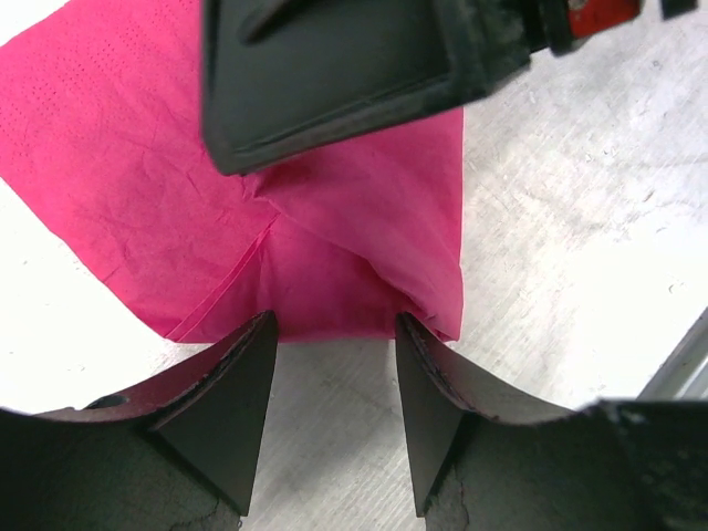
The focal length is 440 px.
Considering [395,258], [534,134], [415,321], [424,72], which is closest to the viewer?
[424,72]

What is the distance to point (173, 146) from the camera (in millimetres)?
147

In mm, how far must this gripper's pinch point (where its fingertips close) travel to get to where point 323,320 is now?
7

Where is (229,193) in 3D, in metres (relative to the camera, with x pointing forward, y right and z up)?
(0.149, -0.042, 0.027)

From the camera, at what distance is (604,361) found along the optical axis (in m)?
0.182

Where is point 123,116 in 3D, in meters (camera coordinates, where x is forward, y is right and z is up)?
(0.145, -0.077, 0.052)

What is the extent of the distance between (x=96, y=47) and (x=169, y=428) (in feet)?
0.456

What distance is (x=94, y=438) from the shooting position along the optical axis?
45mm

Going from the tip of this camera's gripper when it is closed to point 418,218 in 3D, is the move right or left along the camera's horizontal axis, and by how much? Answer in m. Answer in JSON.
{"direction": "right", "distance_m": 0.029}

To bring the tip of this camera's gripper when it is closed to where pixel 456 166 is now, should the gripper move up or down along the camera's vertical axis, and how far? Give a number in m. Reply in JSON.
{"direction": "up", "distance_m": 0.056}

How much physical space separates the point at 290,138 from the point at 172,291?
0.086m

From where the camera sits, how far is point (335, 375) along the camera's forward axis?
160 mm

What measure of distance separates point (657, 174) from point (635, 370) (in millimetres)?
85

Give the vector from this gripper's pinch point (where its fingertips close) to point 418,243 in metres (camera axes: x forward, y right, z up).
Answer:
(0.006, 0.029, 0.027)

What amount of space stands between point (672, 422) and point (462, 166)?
148 millimetres

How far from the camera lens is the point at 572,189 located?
0.587 feet

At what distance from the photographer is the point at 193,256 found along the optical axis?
14.8 cm

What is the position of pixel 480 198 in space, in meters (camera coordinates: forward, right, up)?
(0.171, 0.051, 0.028)

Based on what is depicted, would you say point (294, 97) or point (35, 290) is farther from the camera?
point (35, 290)

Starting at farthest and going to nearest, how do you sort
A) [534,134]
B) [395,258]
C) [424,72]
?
[534,134]
[395,258]
[424,72]

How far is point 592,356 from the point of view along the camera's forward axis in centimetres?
18.1

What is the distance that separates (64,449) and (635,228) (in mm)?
210

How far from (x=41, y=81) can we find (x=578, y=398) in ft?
0.754

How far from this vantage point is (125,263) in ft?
0.470

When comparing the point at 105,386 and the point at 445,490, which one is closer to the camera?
the point at 445,490

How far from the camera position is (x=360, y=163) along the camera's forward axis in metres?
0.144

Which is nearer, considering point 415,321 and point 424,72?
point 424,72
